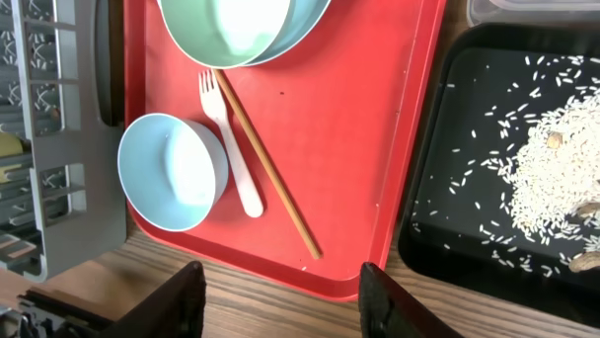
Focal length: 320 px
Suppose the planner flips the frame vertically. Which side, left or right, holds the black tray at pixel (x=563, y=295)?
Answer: Right
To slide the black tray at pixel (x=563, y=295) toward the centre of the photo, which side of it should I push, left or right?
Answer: Right
